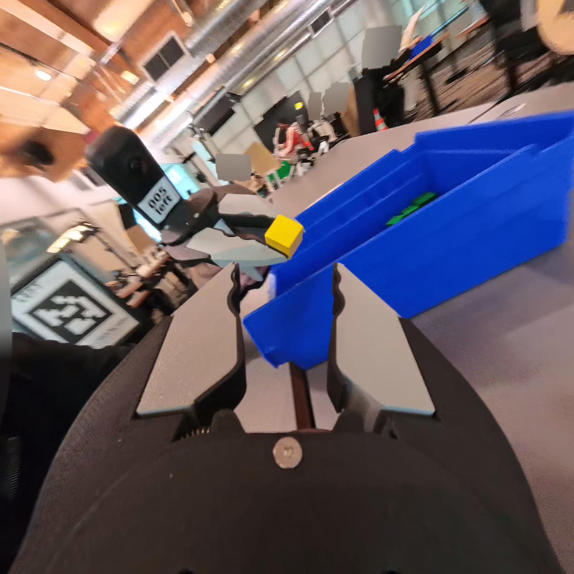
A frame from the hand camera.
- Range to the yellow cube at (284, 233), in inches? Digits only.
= 6.6
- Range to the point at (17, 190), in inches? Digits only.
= 147.1
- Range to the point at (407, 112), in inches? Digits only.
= 161.3
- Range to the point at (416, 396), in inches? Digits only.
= 2.5
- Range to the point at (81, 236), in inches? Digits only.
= 68.4
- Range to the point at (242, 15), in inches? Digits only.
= 135.9
